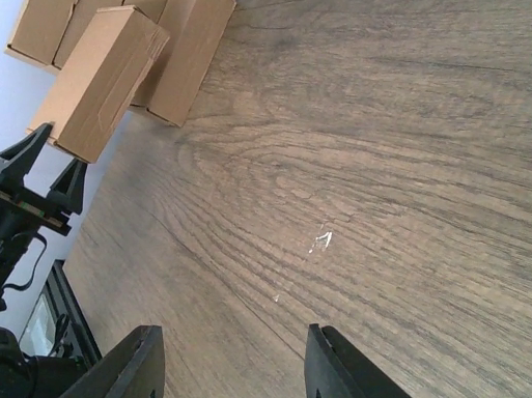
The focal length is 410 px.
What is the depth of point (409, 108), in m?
0.281
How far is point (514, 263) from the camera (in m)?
0.205
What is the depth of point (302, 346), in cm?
28.6
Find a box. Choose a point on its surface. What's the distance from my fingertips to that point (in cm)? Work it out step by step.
Where the fingertips would meet: at (234, 349), depth ≈ 9.5 cm
Box: at (120, 45), depth ≈ 45.2 cm
Forward = object depth − fingertip depth = 45.2 − 9.5 = 35.7 cm
Right of the fingertips ≈ -12.2 cm
Down from the fingertips ≈ -21.2 cm
Total distance = √(forward² + right² + down²) = √(35.7² + (-12.2)² + (-21.2)²) = 43.3 cm
